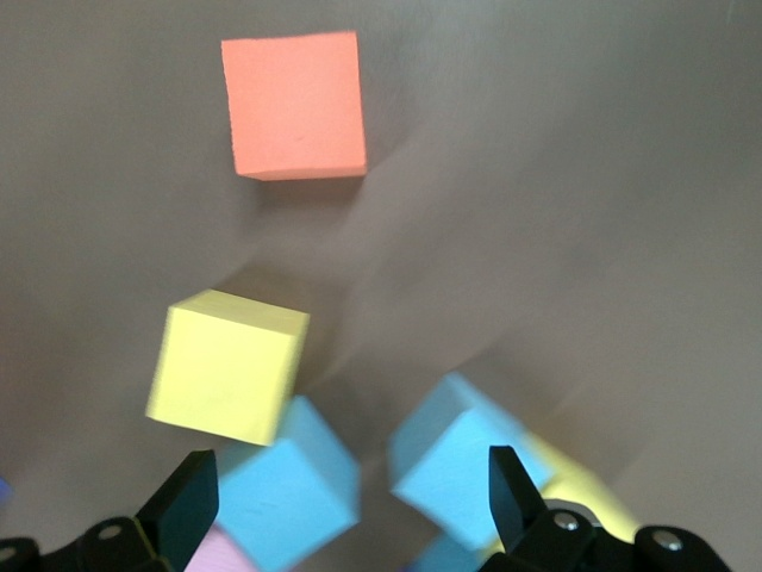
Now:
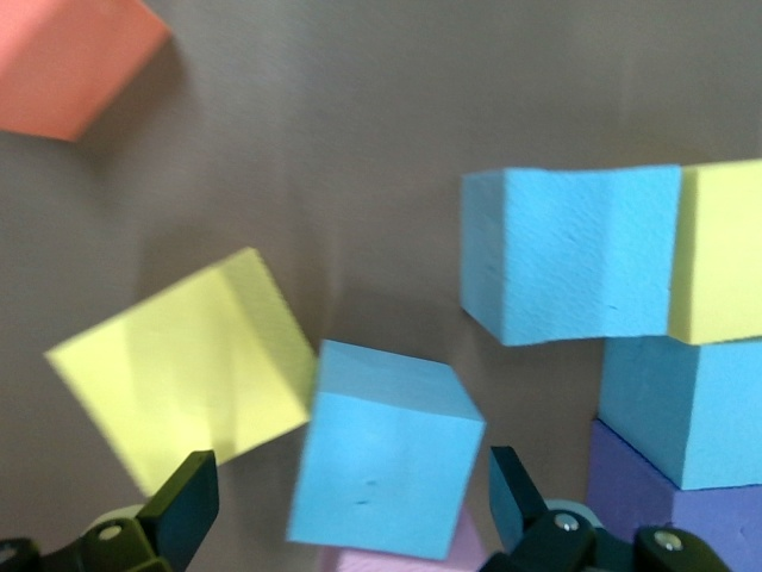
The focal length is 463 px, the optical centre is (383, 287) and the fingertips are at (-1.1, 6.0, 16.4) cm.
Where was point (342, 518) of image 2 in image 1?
[238, 513]
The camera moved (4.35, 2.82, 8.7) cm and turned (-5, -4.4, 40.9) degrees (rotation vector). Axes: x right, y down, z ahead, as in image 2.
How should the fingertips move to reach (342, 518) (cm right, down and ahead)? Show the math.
Match in image 1: (238, 513)
Lens distortion: small
Corrected for the turn = (238, 513) rotated by (5, 4.4, -40.9) degrees = (438, 492)
Shift in x = 438 - 342 = 96 px
Pixels from centre = 438 - 383 = 55 px
Depth = (focal length * move right - pixels from centre * move ahead) / shift = (463 * 4.35 - 55 * 8.7) / 96 = (2014.05 - 478.5) / 96 = 1535.55 / 96 = 16.0 cm
Right of the camera = (x - centre x) * depth / focal length = (342 - 383) * 16.0 / 463 = -1.4 cm
Down from the camera = (y - centre y) * depth / focal length = (518 - 287) * 16.0 / 463 = 8.0 cm
From the fingertips = (right, down, depth) - fingertips = (-1.4, 8.0, 16.0) - (-1.1, 6.0, 16.4) = (-0.3, 2.0, -0.4) cm
Between the fingers? no
